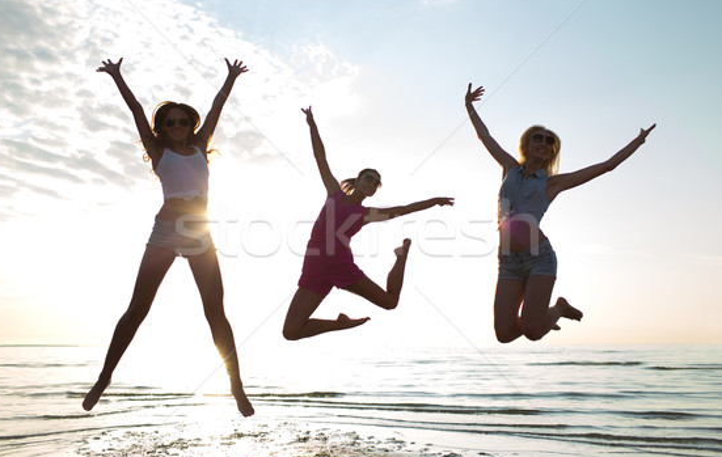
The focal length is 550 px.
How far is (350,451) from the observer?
8.03 metres

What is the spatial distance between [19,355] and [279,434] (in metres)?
40.9

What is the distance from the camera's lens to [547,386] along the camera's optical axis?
61.2ft

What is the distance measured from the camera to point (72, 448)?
8326 mm

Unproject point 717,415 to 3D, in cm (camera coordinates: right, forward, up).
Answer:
(818, 1270, -430)

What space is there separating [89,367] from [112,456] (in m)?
23.8

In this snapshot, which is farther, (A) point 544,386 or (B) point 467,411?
(A) point 544,386

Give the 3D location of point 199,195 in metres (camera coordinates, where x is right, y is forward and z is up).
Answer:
(-1.48, 5.04, 0.30)

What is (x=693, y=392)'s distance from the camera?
1736cm

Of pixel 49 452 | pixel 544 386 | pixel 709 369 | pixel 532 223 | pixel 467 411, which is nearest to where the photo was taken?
pixel 532 223

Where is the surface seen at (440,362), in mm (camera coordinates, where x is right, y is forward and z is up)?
(4549, 31374, -7616)

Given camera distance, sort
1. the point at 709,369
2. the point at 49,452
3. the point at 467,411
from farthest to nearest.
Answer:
the point at 709,369 → the point at 467,411 → the point at 49,452

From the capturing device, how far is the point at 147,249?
16.1ft

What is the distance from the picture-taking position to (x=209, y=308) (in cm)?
522

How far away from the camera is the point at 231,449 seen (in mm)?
8097

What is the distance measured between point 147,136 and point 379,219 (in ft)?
9.81

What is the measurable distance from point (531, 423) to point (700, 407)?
18.5 ft

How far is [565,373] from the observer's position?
23.7m

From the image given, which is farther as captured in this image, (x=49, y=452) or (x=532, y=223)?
(x=49, y=452)

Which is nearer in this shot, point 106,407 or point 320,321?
point 320,321

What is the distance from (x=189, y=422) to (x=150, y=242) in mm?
7111

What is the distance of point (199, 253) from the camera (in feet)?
16.4

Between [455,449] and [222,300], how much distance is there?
502 centimetres
